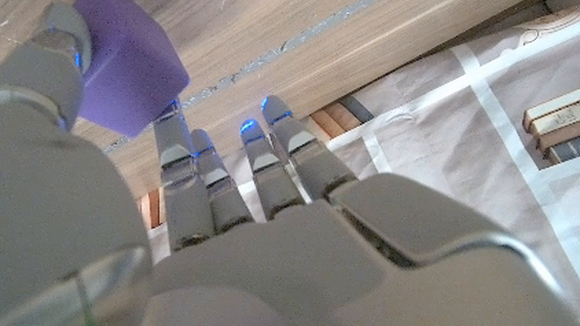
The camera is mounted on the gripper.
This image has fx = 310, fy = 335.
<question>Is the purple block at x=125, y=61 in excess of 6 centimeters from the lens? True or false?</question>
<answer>true</answer>
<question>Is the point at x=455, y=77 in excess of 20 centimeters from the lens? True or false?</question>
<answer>true</answer>
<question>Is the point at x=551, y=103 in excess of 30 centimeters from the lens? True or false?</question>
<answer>true</answer>
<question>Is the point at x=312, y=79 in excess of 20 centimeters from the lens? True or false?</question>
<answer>true</answer>
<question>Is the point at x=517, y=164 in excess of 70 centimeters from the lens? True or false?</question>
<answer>false</answer>
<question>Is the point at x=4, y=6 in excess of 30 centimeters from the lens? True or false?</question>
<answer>false</answer>
